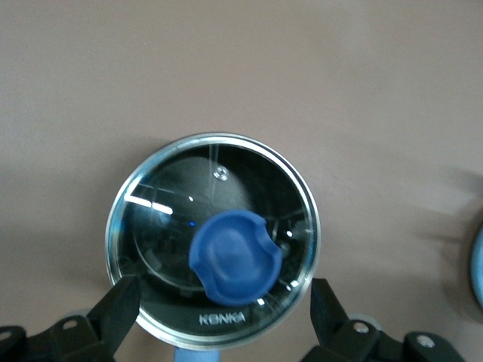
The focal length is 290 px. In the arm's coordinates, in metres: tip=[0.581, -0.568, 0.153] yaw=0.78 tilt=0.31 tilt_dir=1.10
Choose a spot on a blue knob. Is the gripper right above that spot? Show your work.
Blue knob: at (235, 259)
Going straight down, the gripper lands at: (217, 281)
Gap right in the image ≈ 0.013 m
Gap up in the image ≈ 0.012 m
Image right, in the arm's axes = (cos(yaw), sin(yaw)) = (cos(0.78), sin(0.78)) = (0.711, 0.703)
Image up, in the arm's axes = (-sin(yaw), cos(yaw)) = (-0.703, 0.711)
Move = gap right * image right + gap up * image up = 0.013 * (0.711, 0.703) + 0.012 * (-0.703, 0.711) = (0.001, 0.018) m
Target = tip + move = (0.581, -0.568) + (0.001, 0.018) = (0.582, -0.550) m
Length of the move = sqrt(0.001^2 + 0.018^2) = 0.018 m
Lined up (within 0.02 m)? 0.018 < 0.02, so yes
